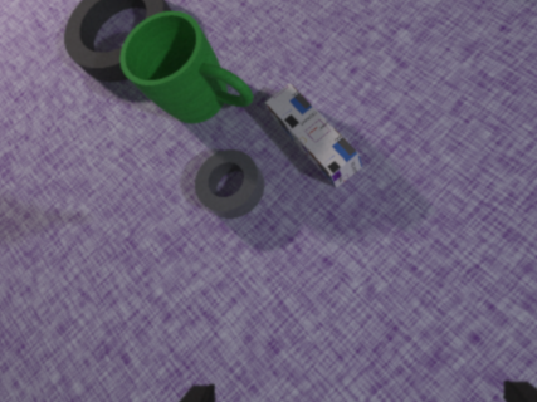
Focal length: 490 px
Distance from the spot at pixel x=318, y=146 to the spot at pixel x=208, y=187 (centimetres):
10 cm
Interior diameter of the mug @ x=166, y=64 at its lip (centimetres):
6 cm
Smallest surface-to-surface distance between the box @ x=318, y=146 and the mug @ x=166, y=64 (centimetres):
1 cm
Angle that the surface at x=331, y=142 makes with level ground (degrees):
0°
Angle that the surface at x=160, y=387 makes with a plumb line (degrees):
90°
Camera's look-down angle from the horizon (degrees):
63°
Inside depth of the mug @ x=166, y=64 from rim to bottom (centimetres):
7 cm
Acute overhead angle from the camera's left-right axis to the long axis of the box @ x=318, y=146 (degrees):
54°
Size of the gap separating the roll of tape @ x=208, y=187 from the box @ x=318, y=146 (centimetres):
4 cm
